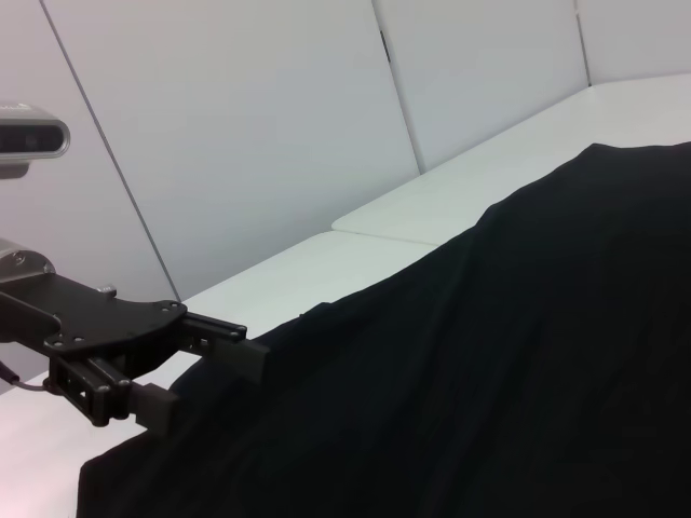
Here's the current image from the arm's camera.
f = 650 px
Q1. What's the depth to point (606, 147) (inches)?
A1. Roughly 31.3 inches from the viewpoint.

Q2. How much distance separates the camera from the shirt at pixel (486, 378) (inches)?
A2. Looks like 16.5 inches.

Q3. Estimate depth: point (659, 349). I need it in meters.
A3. 0.390 meters.

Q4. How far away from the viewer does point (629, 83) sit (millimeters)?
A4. Roughly 1075 millimeters from the viewpoint.

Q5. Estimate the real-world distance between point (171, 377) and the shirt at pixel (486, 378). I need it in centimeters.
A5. approx 29.9 centimeters

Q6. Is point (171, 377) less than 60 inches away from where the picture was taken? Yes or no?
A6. yes

